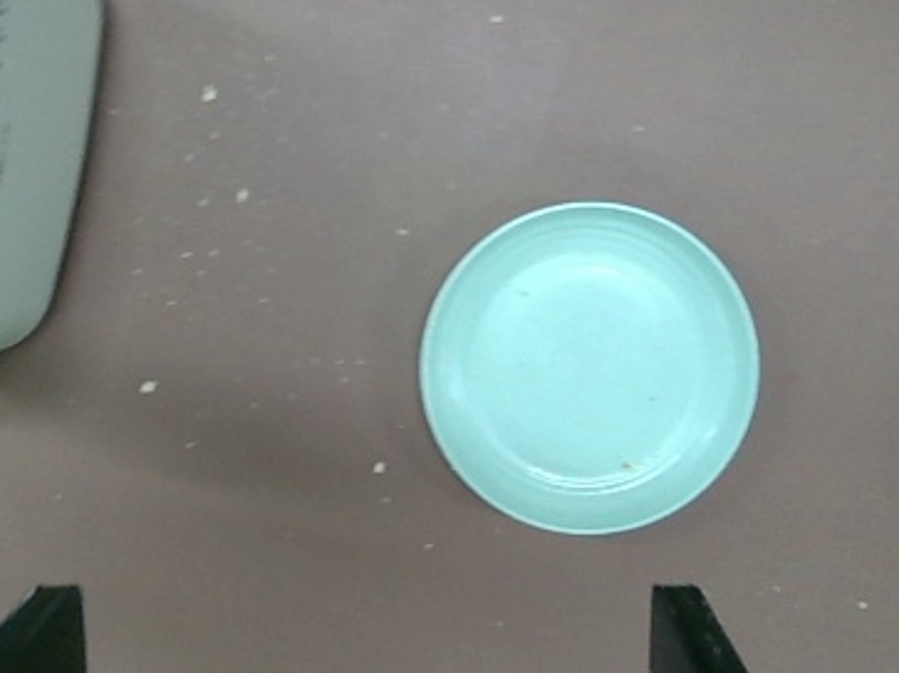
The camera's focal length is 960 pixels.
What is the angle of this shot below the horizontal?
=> 83 degrees
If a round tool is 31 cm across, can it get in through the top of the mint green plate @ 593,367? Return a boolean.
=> false
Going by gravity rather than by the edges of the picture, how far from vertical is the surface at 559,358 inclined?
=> 89 degrees
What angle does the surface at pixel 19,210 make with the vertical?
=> 0 degrees
